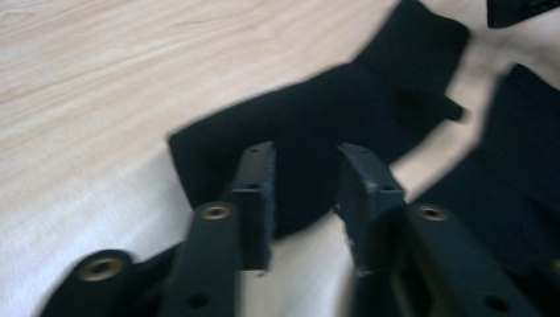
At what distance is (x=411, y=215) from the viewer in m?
0.07

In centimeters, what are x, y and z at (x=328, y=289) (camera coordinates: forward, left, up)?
(13.6, -2.3, -6.2)

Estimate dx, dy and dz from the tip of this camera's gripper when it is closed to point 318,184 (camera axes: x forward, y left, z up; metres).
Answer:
(0.047, -0.012, -0.007)

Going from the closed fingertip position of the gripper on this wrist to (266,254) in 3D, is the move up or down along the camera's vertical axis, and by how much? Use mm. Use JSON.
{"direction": "down", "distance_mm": 19}

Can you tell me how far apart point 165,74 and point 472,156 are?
0.21m

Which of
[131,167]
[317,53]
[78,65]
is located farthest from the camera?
[317,53]

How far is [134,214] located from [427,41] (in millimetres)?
259

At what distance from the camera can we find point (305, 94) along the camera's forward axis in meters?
0.19

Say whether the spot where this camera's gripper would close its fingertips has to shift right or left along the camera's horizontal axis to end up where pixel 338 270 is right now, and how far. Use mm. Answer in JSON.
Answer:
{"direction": "right", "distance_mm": 19}

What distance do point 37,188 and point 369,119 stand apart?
18.7cm

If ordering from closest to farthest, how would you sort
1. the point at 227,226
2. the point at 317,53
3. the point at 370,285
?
the point at 227,226 < the point at 370,285 < the point at 317,53

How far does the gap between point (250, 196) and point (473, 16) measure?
1.100ft

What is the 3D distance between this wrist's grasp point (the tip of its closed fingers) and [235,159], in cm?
4.8

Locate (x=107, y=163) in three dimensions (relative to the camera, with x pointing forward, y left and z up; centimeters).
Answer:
(14.7, 8.9, -0.2)

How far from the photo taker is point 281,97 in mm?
183

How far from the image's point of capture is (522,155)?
198 millimetres

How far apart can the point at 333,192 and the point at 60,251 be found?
132mm

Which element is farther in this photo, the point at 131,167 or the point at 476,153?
the point at 476,153

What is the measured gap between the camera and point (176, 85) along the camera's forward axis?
18.0 cm

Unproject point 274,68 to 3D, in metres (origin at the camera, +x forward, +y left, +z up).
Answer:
(0.202, 0.004, 0.064)

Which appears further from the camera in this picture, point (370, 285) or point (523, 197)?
point (523, 197)

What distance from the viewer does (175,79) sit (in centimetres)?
18.1

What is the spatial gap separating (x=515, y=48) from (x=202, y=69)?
0.970 ft

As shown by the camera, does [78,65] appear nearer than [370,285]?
No

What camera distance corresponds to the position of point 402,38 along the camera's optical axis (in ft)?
0.79

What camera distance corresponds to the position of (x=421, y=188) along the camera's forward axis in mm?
173

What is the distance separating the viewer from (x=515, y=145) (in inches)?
7.91
